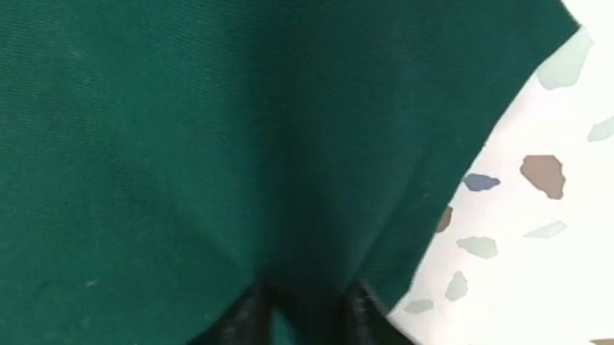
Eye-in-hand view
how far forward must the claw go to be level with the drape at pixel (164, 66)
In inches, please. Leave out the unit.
1.3
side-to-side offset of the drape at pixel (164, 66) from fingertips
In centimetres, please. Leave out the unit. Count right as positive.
-3.5
